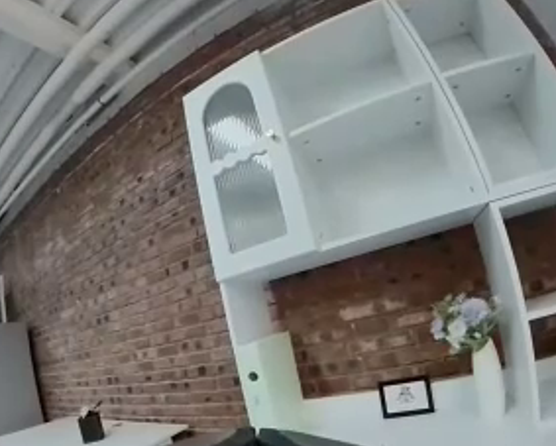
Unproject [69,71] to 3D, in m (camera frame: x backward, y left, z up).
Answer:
(-1.348, 1.076, 0.858)

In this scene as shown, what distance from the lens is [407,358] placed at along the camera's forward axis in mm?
870

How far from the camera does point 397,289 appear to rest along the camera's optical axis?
0.933 meters

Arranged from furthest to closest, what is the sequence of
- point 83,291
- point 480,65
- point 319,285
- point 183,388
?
point 83,291 → point 183,388 → point 319,285 → point 480,65

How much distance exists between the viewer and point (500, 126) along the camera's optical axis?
0.843 m

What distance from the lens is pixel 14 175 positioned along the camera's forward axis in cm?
183.1

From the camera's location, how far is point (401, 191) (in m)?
0.922

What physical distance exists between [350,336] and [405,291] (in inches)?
9.49

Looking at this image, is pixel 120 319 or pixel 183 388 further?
pixel 120 319

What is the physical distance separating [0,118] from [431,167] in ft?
9.402

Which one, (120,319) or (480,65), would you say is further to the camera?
(120,319)

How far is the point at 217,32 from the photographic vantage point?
1.526m

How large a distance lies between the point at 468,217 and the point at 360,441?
669 millimetres

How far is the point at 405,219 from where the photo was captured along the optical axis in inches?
26.62

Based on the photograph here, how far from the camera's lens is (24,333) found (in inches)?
72.16

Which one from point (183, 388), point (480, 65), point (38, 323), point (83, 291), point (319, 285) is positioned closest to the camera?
point (480, 65)

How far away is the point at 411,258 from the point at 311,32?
0.775 metres

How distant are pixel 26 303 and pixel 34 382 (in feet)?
2.309

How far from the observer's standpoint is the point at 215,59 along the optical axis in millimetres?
1487

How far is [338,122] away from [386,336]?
0.681m

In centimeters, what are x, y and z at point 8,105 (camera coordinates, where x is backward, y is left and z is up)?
(-174.8, 197.8, 99.8)

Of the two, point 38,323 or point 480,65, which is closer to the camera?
point 480,65

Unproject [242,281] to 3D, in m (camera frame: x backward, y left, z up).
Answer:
(-0.909, 0.110, -0.182)
